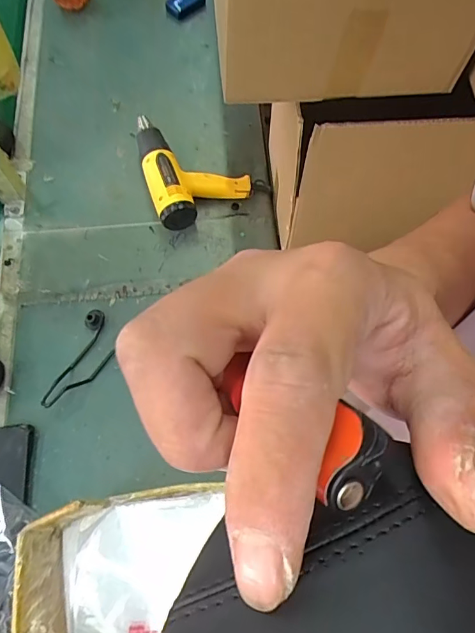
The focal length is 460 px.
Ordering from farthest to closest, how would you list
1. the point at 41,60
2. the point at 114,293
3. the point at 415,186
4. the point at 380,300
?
the point at 41,60 → the point at 114,293 → the point at 415,186 → the point at 380,300

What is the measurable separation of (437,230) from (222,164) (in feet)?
2.487

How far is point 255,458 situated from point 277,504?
0.010 meters

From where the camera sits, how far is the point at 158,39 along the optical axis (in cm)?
120.5

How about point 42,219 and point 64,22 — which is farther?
point 64,22

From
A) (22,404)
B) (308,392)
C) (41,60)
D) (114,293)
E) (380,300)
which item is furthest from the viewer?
(41,60)

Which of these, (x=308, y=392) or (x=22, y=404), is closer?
(x=308, y=392)

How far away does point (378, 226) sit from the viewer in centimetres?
78.4

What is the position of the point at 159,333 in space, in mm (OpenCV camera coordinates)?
(-20, 4, 120)

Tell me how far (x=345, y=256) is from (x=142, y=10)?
4.417ft

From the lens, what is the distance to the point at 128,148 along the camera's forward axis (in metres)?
1.004

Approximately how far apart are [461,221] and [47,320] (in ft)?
2.373

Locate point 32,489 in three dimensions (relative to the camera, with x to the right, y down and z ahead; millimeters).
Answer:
(-328, 277, 738)

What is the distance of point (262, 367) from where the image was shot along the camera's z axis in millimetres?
110

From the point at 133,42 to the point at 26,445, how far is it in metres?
1.039

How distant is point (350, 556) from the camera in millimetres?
105

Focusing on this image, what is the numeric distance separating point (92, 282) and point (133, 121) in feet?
1.294

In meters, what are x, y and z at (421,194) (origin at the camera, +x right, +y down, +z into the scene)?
(0.285, -0.190, 0.717)

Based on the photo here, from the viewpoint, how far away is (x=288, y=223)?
2.668ft

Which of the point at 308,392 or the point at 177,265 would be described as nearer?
the point at 308,392

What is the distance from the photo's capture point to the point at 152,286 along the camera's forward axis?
0.878 m

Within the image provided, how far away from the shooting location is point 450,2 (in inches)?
23.33

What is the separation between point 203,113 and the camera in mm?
1064
